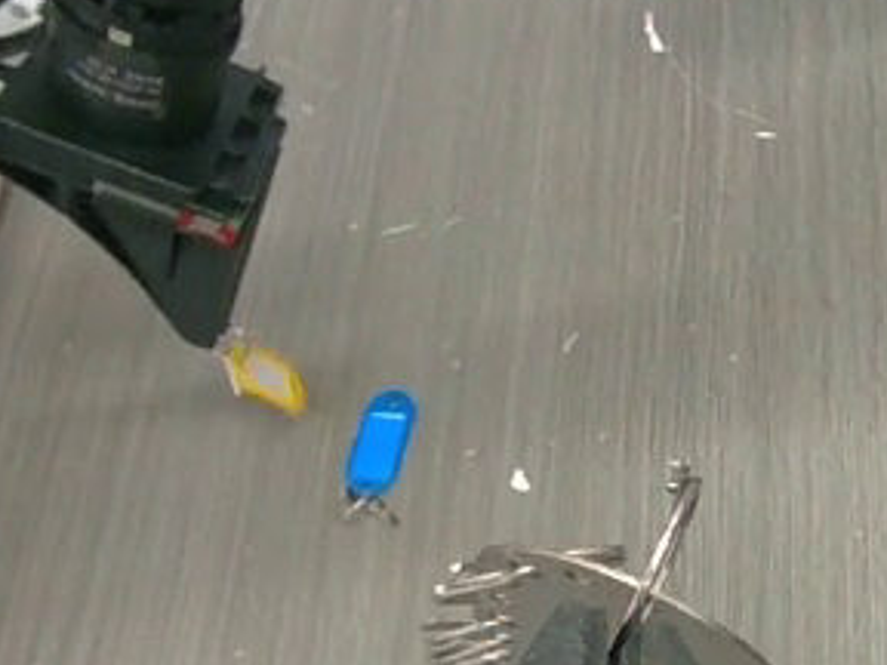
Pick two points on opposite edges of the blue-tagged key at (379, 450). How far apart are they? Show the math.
True span ≈ 5.3 cm
Edge pixels: (367, 510), (392, 390)
Span in the image = √((392 - 367)² + (510 - 390)²) = 123 px
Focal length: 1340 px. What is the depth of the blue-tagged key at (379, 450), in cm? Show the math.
Depth = focal length · true span / span in the image = 1340 · 5.3 / 123 = 57.7 cm
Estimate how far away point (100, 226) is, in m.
0.474
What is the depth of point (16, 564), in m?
0.583
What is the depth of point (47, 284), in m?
0.661
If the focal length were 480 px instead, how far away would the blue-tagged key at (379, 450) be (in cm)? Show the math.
Depth = focal length · true span / span in the image = 480 · 5.3 / 123 = 20.7 cm
